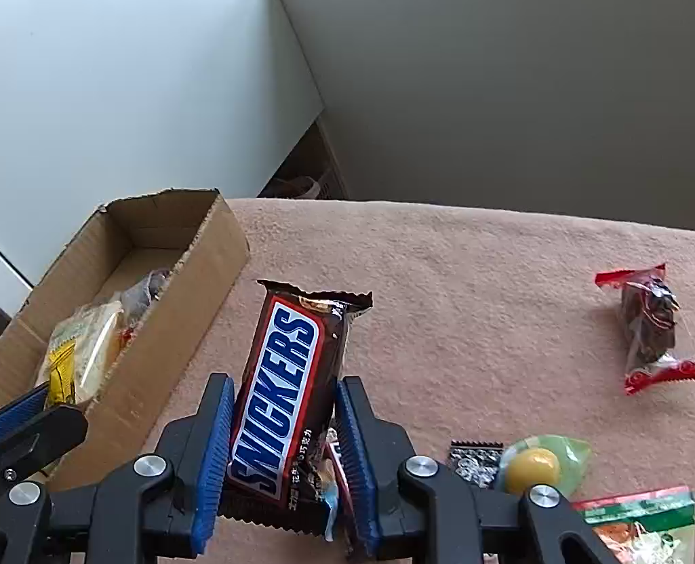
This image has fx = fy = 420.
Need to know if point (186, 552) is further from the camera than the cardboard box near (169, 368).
no
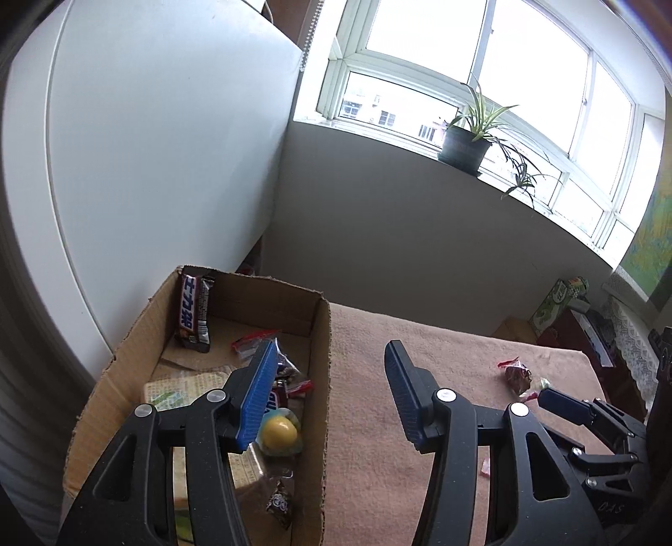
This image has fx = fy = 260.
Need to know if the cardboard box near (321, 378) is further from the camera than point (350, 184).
no
